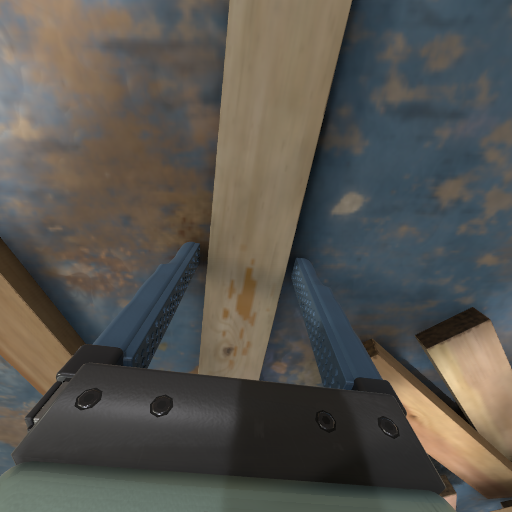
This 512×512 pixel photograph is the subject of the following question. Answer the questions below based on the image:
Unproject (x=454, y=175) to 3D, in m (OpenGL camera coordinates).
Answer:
(0.126, 0.051, -0.146)

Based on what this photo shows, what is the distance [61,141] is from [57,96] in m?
0.02

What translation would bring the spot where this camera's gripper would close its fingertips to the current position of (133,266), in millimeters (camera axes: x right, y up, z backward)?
(-85, -4, -3)

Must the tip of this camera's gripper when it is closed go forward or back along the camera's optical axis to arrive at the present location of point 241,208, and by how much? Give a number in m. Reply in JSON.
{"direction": "back", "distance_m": 0.030}

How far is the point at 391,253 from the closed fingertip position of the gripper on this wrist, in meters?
0.11

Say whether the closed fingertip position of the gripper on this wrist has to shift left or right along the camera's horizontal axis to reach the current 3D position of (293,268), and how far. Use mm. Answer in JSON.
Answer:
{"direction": "right", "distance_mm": 34}

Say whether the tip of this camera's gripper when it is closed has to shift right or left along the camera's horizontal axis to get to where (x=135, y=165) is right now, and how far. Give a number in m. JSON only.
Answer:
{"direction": "left", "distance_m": 0.068}

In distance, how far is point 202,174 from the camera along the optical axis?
145mm

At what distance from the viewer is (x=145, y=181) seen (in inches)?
5.76

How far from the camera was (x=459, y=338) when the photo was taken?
0.18m

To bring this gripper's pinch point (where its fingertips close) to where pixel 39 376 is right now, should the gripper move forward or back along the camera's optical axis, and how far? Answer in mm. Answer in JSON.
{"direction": "forward", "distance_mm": 29}

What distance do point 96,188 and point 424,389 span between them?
11.85 inches

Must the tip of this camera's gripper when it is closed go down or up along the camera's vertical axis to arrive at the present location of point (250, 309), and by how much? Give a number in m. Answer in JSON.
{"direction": "down", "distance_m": 0.036}

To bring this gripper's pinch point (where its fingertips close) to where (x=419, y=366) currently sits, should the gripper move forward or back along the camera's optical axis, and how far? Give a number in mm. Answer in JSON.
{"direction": "forward", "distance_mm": 49}

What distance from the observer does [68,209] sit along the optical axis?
15.4cm

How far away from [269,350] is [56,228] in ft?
0.62

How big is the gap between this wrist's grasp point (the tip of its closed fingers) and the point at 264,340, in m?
0.07

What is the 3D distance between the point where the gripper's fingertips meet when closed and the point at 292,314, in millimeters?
62

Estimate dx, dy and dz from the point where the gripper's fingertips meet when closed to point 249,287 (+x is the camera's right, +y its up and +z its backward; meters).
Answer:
(0.002, -0.018, 0.008)

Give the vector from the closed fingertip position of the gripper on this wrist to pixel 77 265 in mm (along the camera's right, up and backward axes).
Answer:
(-126, -4, -3)
